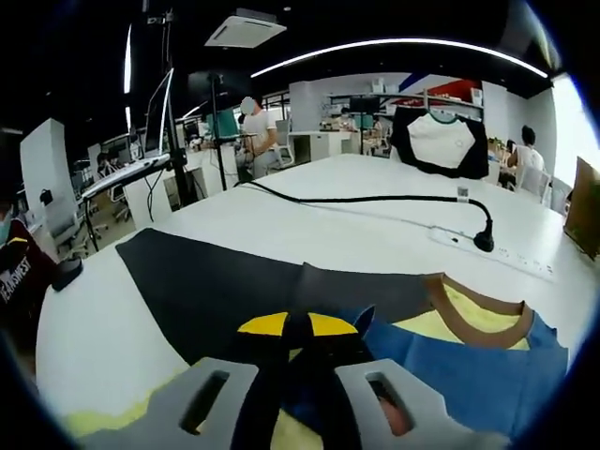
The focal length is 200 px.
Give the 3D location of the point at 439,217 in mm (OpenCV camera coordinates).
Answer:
(241, -11, 275)

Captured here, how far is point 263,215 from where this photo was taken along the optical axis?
12.86 inches

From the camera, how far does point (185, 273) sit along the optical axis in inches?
7.80

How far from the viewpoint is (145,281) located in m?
0.182

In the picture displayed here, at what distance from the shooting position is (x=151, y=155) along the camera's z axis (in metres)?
0.469

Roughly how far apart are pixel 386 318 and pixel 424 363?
5.0cm

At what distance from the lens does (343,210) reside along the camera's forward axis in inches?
12.61

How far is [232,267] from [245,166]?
2.089 m

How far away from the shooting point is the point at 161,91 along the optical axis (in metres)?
0.377

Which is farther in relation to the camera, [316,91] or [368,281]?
[316,91]

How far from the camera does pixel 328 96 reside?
4865 millimetres

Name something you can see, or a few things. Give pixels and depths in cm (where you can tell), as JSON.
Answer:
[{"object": "white power strip", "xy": [507, 254]}, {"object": "black cable", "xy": [377, 198]}, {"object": "dark template", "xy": [212, 287], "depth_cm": 17.9}]

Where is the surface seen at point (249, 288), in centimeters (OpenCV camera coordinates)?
(-4.5, 6.1, 17.8)

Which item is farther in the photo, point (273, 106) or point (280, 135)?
point (273, 106)

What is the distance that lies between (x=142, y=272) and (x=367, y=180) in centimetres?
50.4

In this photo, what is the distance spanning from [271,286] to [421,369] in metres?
0.147

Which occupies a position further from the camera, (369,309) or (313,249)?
(313,249)

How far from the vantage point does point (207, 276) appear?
7.67 inches
